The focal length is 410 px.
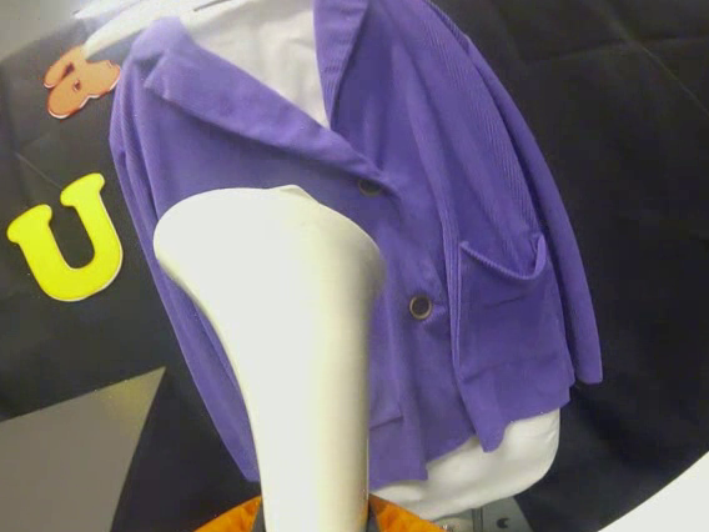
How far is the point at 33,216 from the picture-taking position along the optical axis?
80.3cm

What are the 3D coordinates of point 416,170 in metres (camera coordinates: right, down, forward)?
(0.054, -0.095, 0.341)

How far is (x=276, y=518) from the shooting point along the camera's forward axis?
3.76 inches

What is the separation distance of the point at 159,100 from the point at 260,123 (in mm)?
102

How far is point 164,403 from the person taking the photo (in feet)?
1.345

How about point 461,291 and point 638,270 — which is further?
point 638,270

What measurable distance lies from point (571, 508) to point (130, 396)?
1.287 m

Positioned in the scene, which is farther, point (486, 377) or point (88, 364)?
point (88, 364)

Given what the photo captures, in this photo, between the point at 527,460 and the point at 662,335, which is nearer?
the point at 527,460

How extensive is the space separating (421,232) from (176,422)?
36.3 cm

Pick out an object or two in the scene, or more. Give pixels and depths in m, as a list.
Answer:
- white steamer (288, 359): 0.112 m
- purple jacket (463, 235): 0.346 m

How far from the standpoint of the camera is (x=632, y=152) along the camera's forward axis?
61.2cm

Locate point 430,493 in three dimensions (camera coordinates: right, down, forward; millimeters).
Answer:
(90, 279, 376)

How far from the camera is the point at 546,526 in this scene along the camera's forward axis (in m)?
1.011

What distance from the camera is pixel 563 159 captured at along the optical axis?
0.794m

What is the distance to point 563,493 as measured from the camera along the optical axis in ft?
3.189

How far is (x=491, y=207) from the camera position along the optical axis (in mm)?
343

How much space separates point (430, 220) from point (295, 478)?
283 mm
